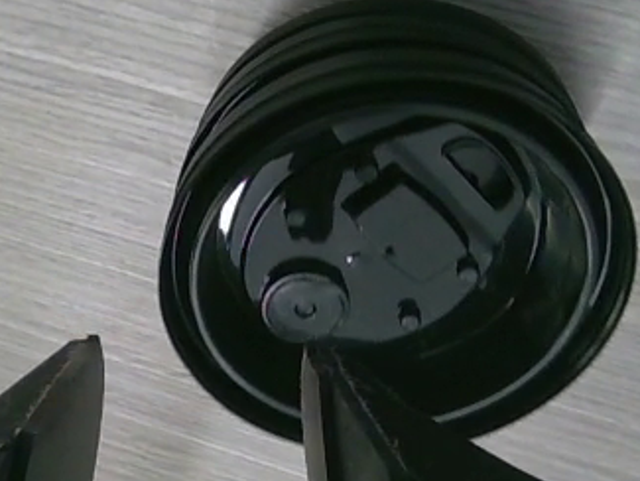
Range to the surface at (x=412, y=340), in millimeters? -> I'd say 174 millimeters.
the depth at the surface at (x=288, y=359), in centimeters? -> The depth is 17.4 centimeters.
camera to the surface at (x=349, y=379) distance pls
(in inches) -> The surface at (x=349, y=379) sits about 4.8 inches away.
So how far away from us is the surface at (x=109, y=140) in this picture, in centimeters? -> The camera is 21.4 centimeters from the surface at (x=109, y=140).
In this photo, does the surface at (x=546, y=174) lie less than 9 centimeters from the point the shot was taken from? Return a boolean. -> false
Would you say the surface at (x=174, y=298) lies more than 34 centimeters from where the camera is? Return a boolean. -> false
